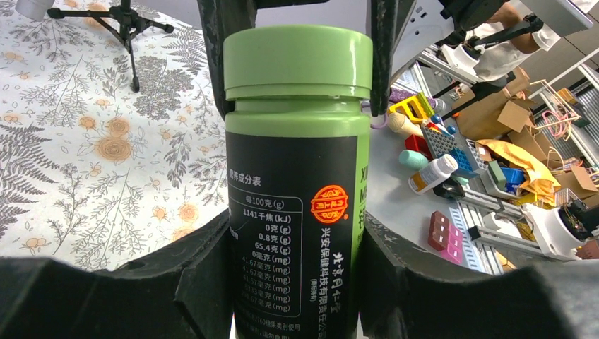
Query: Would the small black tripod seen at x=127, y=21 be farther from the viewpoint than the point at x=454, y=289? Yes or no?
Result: yes
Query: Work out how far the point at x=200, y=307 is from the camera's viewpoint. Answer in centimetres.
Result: about 8.2 centimetres
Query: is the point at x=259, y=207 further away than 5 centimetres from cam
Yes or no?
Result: yes
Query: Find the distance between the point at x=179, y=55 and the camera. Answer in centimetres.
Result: about 59.8 centimetres
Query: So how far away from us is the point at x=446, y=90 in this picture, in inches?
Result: about 74.0 inches
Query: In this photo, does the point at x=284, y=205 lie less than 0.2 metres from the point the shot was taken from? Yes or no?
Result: yes
